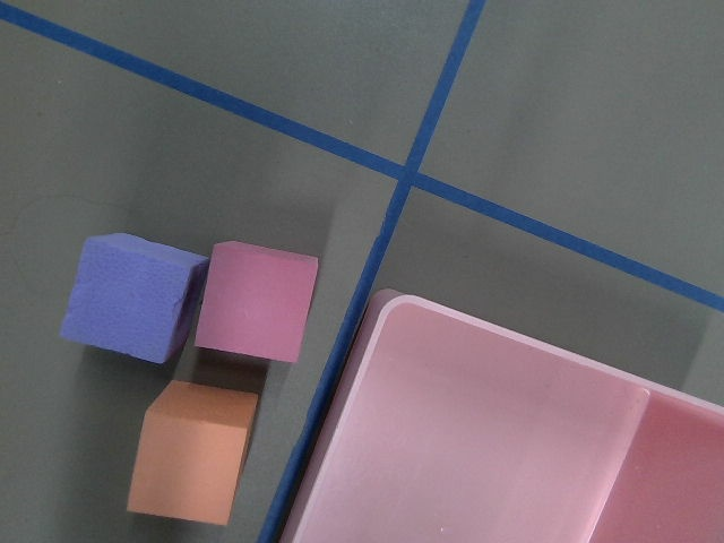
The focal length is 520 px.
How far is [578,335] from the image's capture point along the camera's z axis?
1.246 ft

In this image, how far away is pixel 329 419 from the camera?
33.6 centimetres

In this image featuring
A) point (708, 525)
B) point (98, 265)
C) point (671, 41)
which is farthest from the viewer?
point (671, 41)

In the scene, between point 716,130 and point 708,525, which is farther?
point 716,130

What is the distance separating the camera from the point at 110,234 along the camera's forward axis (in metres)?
0.319

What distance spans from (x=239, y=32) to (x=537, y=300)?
0.272 meters

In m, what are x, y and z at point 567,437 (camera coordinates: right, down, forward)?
(0.151, 0.124, 0.384)

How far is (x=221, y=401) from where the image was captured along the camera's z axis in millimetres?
338

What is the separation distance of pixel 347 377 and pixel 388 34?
22.4 cm

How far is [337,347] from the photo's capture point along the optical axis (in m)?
0.365

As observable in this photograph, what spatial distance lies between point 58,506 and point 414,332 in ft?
0.896

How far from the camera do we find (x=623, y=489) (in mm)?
382

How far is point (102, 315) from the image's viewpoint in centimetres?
29.0

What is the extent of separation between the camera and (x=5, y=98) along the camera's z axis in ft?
1.074

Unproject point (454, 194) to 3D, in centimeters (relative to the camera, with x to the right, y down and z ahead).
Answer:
(6.4, -5.2, 36.1)

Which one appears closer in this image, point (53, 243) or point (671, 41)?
point (53, 243)

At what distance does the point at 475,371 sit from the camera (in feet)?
1.221

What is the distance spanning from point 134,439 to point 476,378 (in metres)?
0.242

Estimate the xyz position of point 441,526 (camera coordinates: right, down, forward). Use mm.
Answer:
(58, 188, 381)

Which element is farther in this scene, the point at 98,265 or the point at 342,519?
the point at 342,519

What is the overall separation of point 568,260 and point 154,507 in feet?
1.028

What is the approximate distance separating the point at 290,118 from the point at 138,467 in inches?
9.21

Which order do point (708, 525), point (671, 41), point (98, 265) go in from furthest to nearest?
point (671, 41), point (708, 525), point (98, 265)
